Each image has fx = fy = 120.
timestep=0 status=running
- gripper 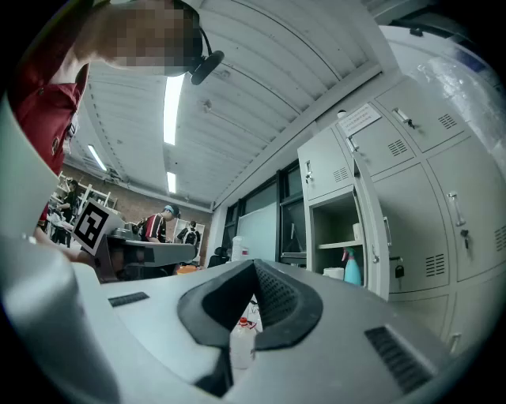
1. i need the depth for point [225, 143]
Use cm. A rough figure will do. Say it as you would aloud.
two hundred thirteen centimetres
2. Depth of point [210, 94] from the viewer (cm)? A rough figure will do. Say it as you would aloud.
one hundred thirty-one centimetres
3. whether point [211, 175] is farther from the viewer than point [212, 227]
no
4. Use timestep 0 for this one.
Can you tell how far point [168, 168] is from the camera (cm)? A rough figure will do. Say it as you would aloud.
two hundred eighty-nine centimetres
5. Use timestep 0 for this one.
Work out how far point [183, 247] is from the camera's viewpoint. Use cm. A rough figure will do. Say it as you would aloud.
fifteen centimetres
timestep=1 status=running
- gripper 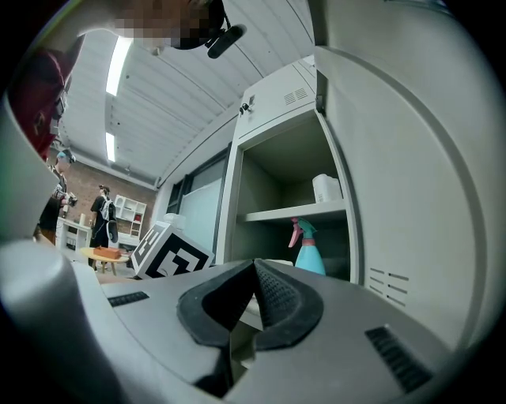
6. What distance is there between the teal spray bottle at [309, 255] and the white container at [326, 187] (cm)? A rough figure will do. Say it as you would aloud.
sixteen centimetres
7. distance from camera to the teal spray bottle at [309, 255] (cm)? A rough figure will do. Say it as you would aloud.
twenty-five centimetres
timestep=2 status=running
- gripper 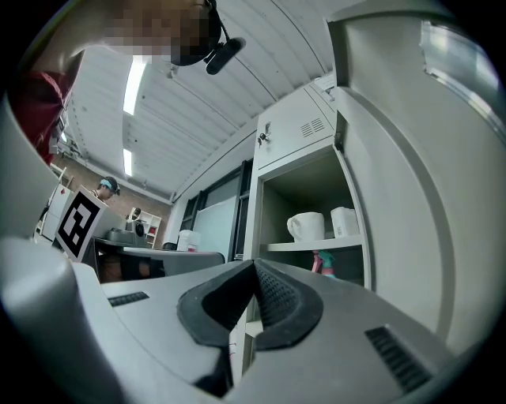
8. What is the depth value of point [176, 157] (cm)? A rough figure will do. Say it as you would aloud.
two hundred thirty-six centimetres
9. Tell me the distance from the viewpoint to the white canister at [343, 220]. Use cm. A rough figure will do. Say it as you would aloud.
twenty-five centimetres
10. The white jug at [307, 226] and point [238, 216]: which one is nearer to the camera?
the white jug at [307, 226]
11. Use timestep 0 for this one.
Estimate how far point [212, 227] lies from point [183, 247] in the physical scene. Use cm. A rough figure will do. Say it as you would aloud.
four hundred sixty-seven centimetres
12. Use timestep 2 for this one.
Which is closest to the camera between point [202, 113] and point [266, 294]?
point [266, 294]
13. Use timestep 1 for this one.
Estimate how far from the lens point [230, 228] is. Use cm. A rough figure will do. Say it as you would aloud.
twenty-nine centimetres
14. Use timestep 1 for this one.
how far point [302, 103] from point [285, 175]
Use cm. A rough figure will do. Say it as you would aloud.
thirty-five centimetres
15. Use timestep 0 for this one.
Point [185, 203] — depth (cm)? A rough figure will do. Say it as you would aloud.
four hundred forty-one centimetres
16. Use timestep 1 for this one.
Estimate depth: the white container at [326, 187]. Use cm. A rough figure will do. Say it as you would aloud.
twenty-six centimetres
